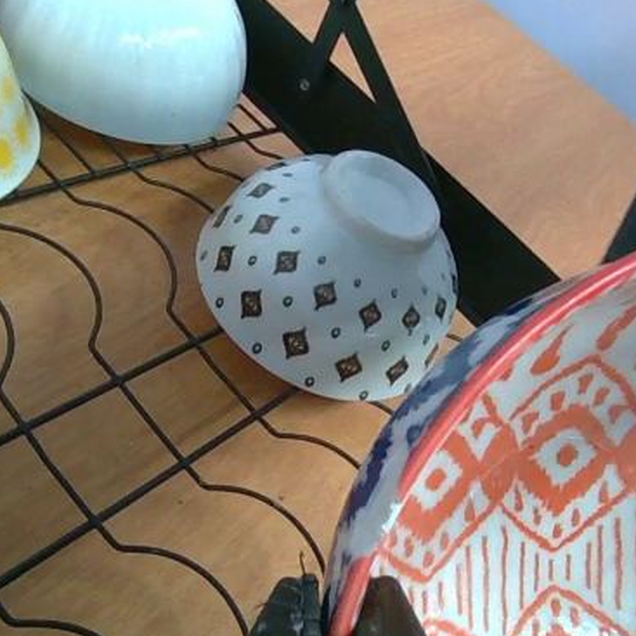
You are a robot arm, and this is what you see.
> If this photo were flipped left to right, which half would the part of the white bowl at pixel (122, 44) appear in, left or right?
Right.
> Suppose the photo fades out column by column, beginning on the left. Is the white bowl at pixel (122, 44) gone before the middle of the picture?
Yes.
